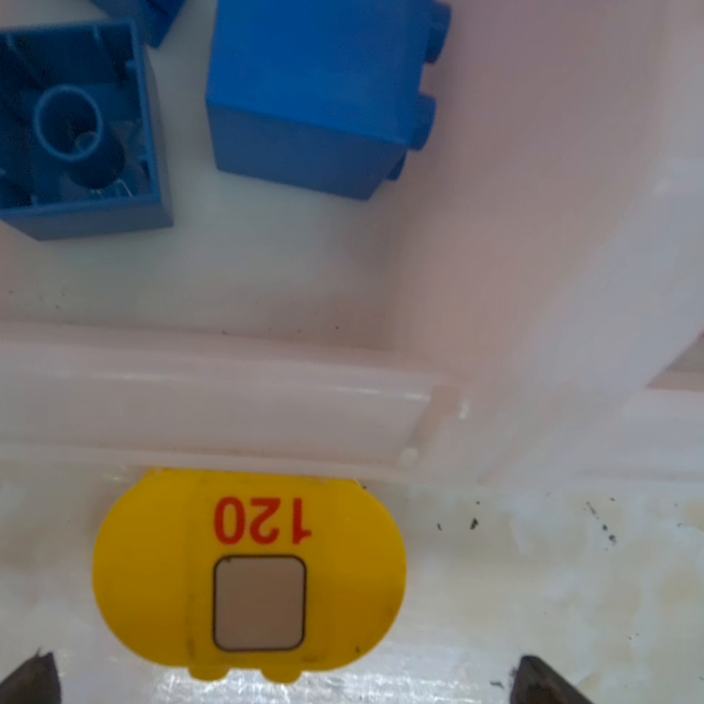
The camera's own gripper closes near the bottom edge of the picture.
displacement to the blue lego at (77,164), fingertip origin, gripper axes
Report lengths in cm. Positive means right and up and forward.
[-4.0, 8.7, 4.3]
